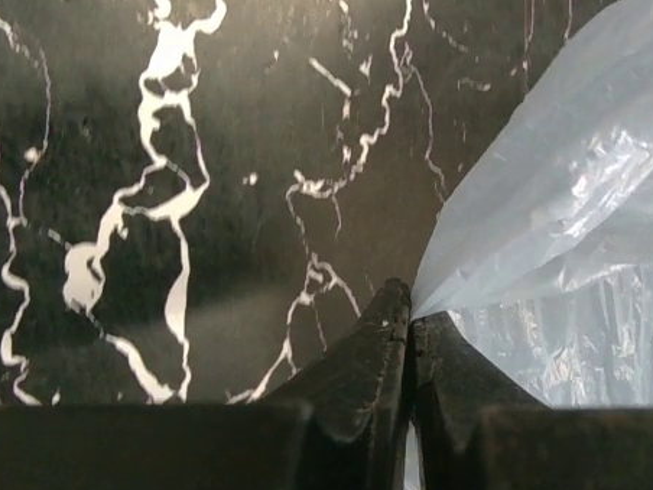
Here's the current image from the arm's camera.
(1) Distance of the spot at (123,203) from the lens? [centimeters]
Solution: 19.7
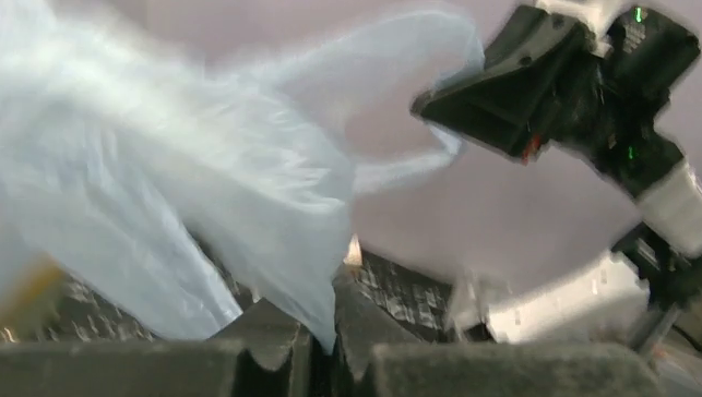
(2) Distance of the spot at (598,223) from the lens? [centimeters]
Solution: 78.0
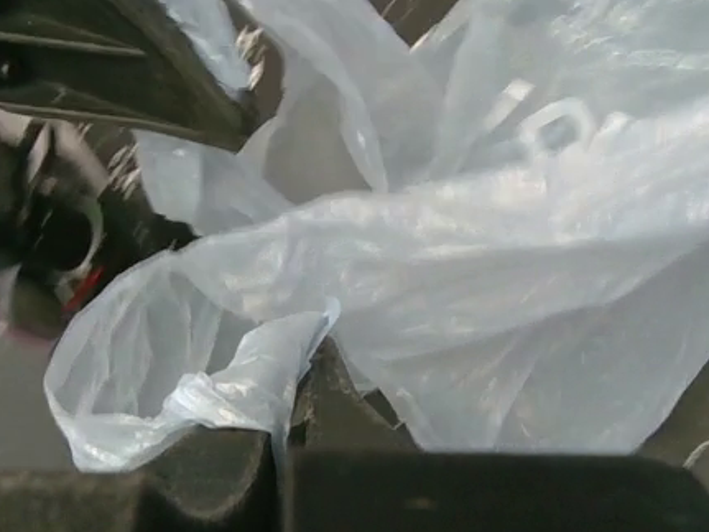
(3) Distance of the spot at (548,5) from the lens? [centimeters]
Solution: 39.1
